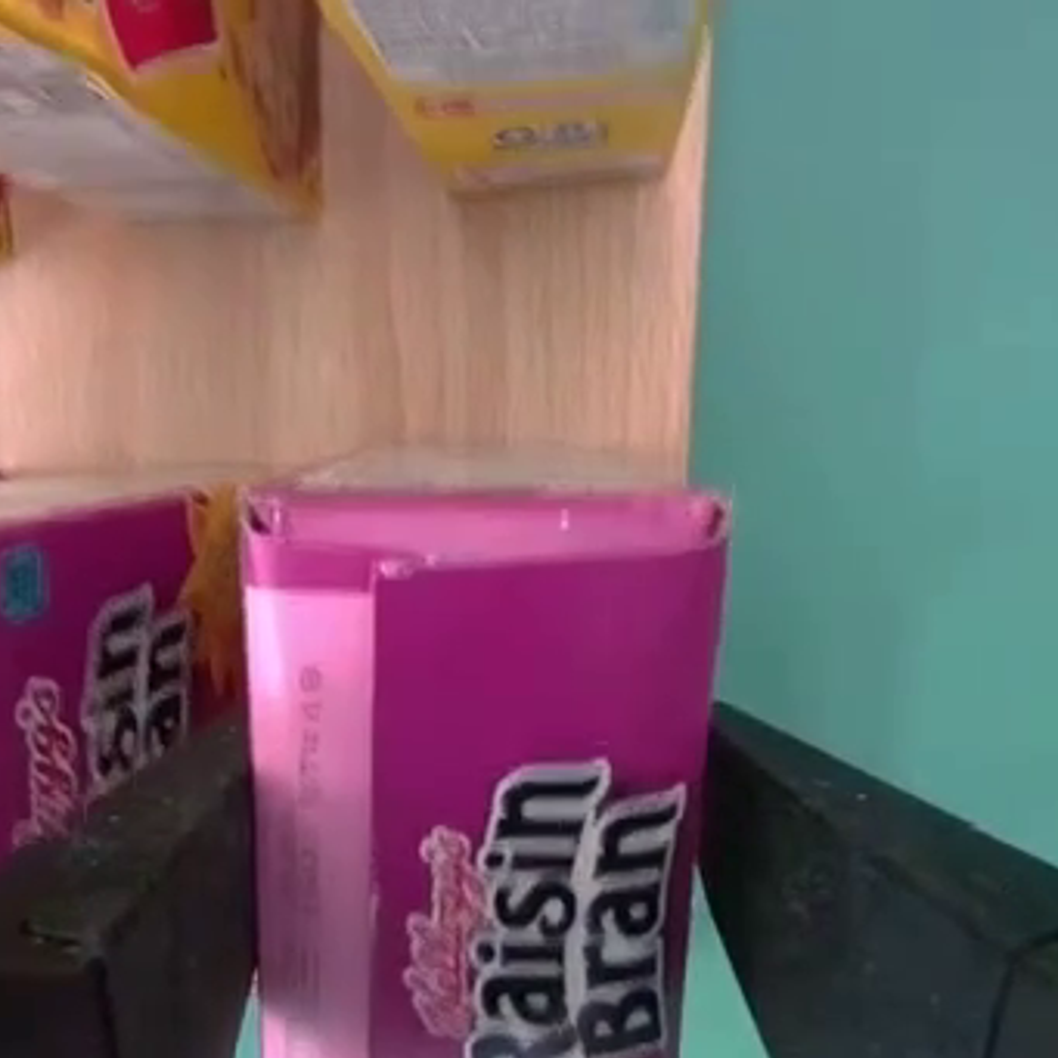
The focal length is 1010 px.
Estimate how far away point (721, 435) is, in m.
0.232
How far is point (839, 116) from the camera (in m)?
0.217
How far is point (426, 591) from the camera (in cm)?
7.9
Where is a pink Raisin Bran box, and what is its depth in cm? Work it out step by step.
Pixel: (485, 625)
Endpoints: (259, 802), (699, 802)
Apparent span = 699 - 259 = 440 px
True span: about 3.7 cm
Depth = focal length * true span / apparent span = 1010 * 3.7 / 440 = 8.5 cm
